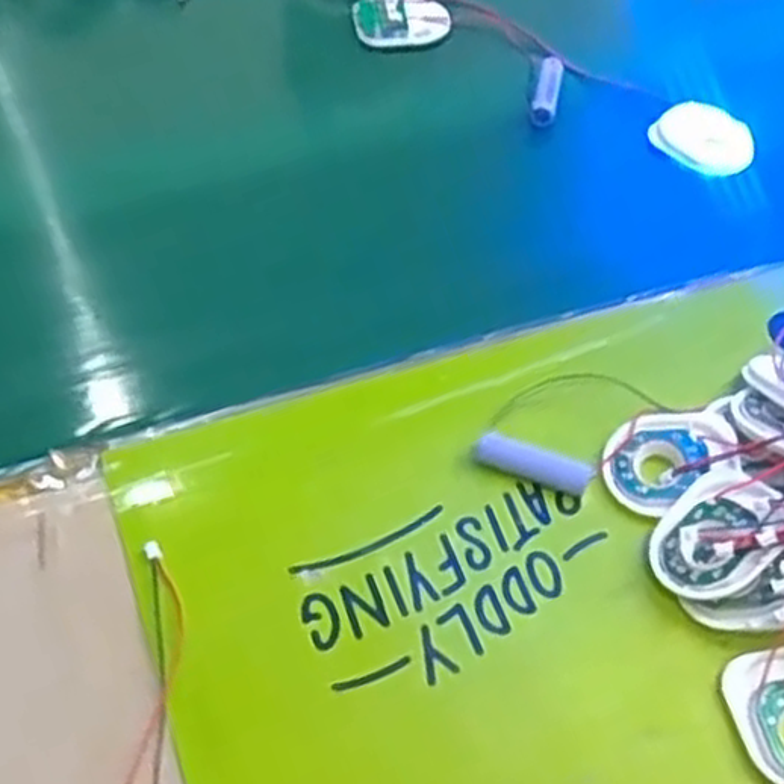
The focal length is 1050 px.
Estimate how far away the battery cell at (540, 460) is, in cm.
44.3
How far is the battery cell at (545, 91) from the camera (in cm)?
61.5
